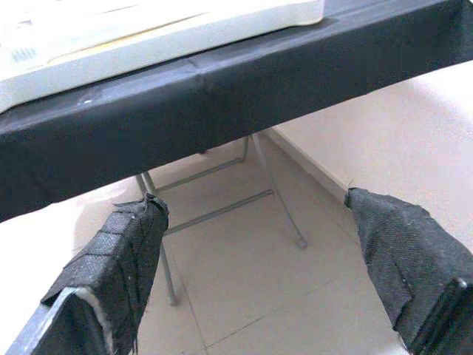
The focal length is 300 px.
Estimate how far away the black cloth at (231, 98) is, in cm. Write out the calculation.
Physical size ≈ 13.3 cm
Endpoints: (214, 49), (244, 135)
Apparent size = √((244 - 214)² + (135 - 49)²) = 91 px
Depth = focal length × physical size / apparent size = 300 × 13.3 / 91 = 43.8 cm
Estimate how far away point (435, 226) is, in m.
0.072
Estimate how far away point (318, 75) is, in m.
0.426
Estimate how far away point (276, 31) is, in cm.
46.7
